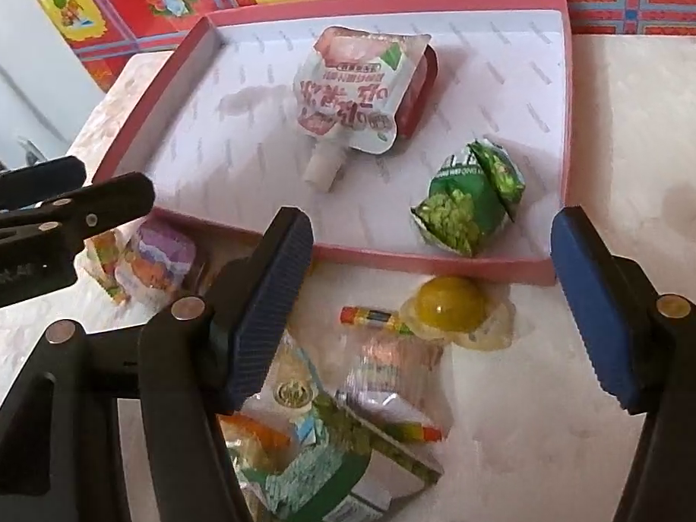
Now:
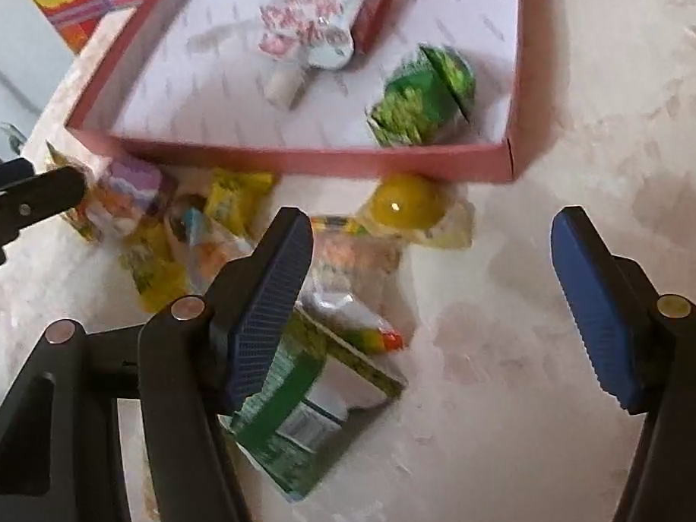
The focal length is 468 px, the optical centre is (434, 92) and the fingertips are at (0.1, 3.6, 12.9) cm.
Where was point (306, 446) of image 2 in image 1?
out of view
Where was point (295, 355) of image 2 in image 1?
[342, 452]
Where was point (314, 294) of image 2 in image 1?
[359, 392]
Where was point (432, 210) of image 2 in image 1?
[476, 314]
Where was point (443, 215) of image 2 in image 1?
[486, 318]
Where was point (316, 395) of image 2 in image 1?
[362, 488]
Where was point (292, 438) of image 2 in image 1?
out of view
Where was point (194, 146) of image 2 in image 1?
[227, 223]
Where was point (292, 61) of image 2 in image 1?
[333, 143]
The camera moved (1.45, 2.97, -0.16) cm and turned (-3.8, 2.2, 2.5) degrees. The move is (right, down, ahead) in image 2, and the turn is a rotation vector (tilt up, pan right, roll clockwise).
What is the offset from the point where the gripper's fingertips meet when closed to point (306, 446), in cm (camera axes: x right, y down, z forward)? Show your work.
Match in image 1: out of view, so can't triangulate
Depth ≈ 11.6 cm
Right of the camera ≈ -4.2 cm
Down from the camera ≈ 11.6 cm
Offset = (right, down, depth) - fingertips = (-4.2, 11.6, 11.6) - (0.1, 3.6, 12.9) = (-4.3, 8.0, -1.3) cm
Between the fingers? no
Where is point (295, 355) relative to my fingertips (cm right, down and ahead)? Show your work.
Match in image 1: (342, 452)
Lens distortion: too large to triangulate
Depth ≈ 12.8 cm
Right of the camera ≈ -4.4 cm
Down from the camera ≈ 8.4 cm
Offset = (right, down, depth) - fingertips = (-4.4, 8.4, 12.8) - (0.1, 3.6, 12.9) = (-4.5, 4.8, -0.1) cm
Between the fingers? no
